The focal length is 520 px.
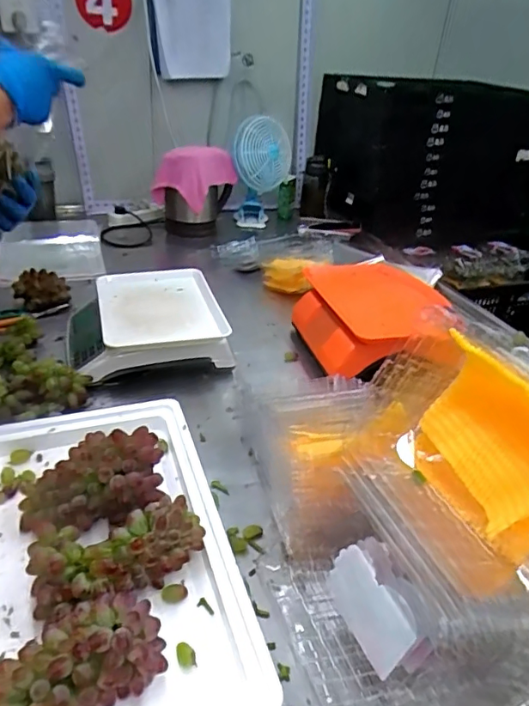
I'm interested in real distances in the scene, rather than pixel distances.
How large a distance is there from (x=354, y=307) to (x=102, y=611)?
0.79 m

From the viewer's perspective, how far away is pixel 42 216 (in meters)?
1.44

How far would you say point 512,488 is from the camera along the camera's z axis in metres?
0.36

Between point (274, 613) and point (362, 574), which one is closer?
point (362, 574)

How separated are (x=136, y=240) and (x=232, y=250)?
0.42m

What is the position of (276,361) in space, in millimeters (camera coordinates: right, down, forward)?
(23, 15, 969)

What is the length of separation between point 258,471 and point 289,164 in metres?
0.99

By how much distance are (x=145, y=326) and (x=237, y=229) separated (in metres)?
0.72

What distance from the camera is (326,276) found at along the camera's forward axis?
1.04m

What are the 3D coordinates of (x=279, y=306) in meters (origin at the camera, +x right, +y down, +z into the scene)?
(0.033, -0.102, 1.127)

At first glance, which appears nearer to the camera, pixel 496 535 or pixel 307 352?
pixel 496 535

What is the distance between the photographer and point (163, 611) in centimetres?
54.2

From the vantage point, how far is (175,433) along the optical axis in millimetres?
733

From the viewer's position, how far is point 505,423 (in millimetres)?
376

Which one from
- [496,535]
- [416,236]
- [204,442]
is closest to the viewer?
[496,535]

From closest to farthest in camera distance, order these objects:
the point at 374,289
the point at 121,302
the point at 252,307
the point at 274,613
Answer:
1. the point at 274,613
2. the point at 121,302
3. the point at 374,289
4. the point at 252,307

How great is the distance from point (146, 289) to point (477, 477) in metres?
0.77

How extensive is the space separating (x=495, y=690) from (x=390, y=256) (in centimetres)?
117.4

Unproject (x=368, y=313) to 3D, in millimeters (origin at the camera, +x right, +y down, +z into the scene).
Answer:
(223, -85, 1103)

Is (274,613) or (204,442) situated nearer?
(274,613)

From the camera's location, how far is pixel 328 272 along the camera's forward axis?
1032mm

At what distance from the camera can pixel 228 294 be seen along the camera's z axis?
49.53 inches

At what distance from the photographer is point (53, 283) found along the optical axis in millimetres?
1062
